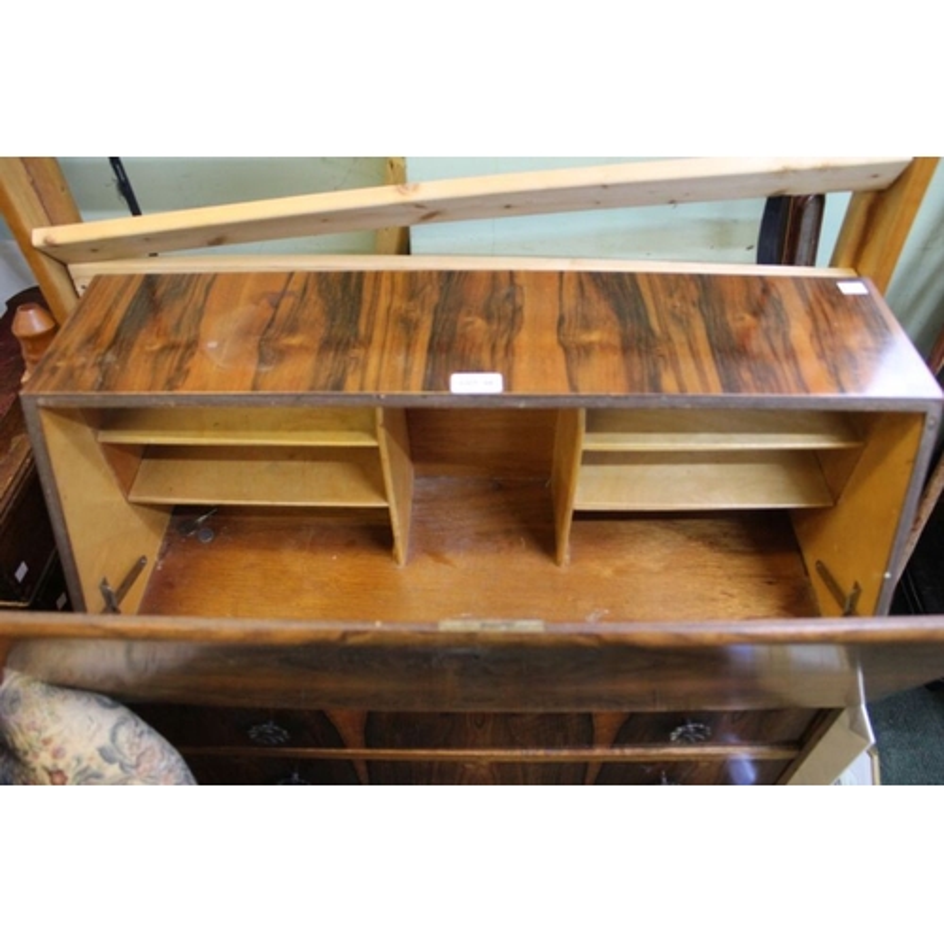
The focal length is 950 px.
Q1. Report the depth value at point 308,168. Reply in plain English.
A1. Point 308,168 sits 110.6 cm from the camera.

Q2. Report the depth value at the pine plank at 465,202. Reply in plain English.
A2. The pine plank at 465,202 sits 87.9 cm from the camera.

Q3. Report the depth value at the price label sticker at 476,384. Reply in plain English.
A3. The price label sticker at 476,384 sits 83.5 cm from the camera.

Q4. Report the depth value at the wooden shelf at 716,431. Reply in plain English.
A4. The wooden shelf at 716,431 sits 94.0 cm from the camera.

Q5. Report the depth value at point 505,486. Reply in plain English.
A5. Point 505,486 sits 110.2 cm from the camera.

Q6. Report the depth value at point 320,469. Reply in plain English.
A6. Point 320,469 sits 101.1 cm from the camera.

